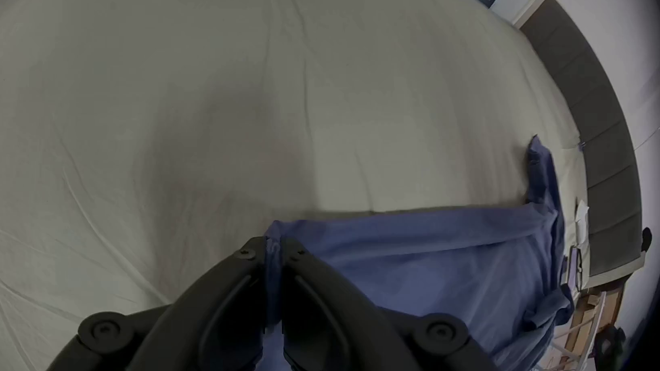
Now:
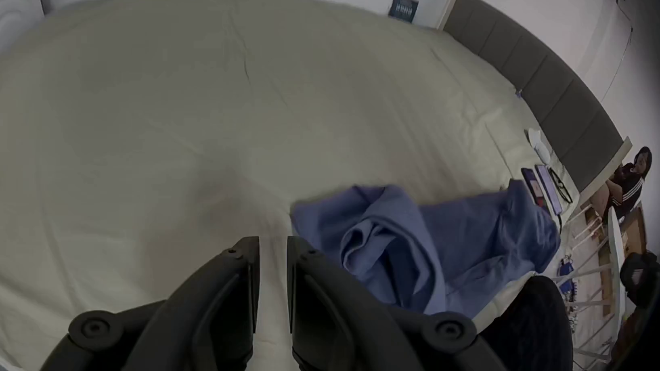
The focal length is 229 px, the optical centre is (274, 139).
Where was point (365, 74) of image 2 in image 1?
[476, 118]
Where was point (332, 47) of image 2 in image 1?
[434, 50]
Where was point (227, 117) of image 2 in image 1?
hidden
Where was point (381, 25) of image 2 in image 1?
[471, 11]
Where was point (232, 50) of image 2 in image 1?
[279, 36]
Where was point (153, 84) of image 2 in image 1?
[114, 126]
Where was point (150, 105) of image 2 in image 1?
[107, 191]
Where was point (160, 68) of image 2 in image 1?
[133, 75]
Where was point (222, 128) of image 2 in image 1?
hidden
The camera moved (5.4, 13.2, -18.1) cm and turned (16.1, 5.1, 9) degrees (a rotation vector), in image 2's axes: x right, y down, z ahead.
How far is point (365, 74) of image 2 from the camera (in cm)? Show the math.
Match in image 1: (476, 118)
Lens distortion: too large to triangulate
Depth ≈ 42.9 cm
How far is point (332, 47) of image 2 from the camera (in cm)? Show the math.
Match in image 1: (434, 50)
Lens distortion: too large to triangulate
Depth ≈ 48.8 cm
